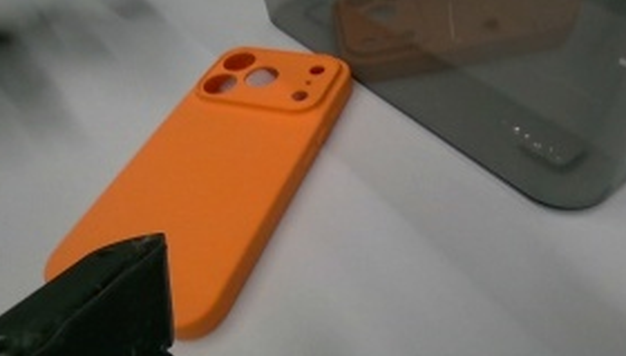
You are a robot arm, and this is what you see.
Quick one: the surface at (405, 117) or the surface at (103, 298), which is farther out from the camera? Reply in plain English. It would be the surface at (405, 117).
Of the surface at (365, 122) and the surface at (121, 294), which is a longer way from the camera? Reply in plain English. The surface at (365, 122) lies farther out.
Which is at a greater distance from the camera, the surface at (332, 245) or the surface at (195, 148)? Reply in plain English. It's the surface at (195, 148).
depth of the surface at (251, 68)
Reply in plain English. Around 249mm.
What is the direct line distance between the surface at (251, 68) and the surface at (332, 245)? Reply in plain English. About 109mm apart.
